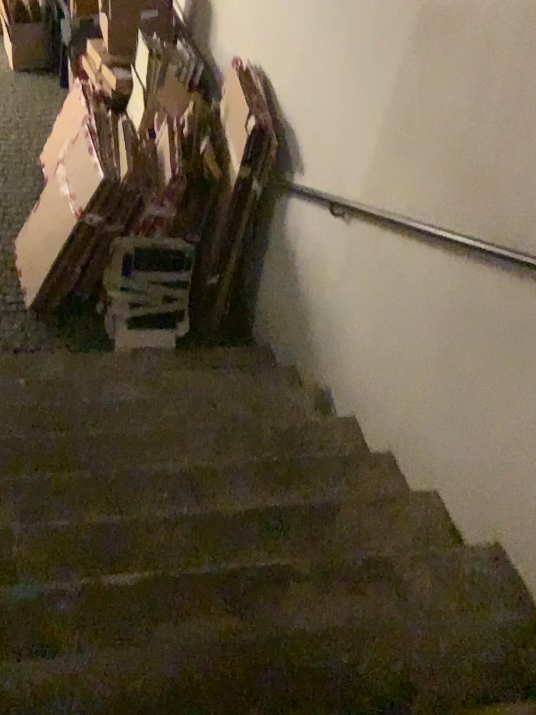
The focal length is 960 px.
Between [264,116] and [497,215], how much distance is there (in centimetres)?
190

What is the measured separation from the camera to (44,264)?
470cm

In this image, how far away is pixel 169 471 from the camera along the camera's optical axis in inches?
131

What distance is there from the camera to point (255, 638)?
233cm

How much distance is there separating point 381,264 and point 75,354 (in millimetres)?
1778

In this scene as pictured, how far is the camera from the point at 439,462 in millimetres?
3087

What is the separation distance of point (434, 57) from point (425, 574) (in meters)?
1.55

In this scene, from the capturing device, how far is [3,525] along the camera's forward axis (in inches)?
112

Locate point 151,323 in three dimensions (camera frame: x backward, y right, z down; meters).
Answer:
(-4.68, -0.57, -0.17)

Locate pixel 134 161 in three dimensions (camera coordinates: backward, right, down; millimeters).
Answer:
(-4691, -665, -971)

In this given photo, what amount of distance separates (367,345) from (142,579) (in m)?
1.38

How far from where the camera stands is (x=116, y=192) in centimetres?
465

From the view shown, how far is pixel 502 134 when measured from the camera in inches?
104

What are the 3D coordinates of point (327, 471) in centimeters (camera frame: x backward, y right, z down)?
(-345, 21, 41)

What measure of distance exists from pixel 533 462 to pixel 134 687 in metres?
1.19

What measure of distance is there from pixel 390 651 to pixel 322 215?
2.04 meters

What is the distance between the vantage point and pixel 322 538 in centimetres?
293

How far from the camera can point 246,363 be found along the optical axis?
15.1 ft
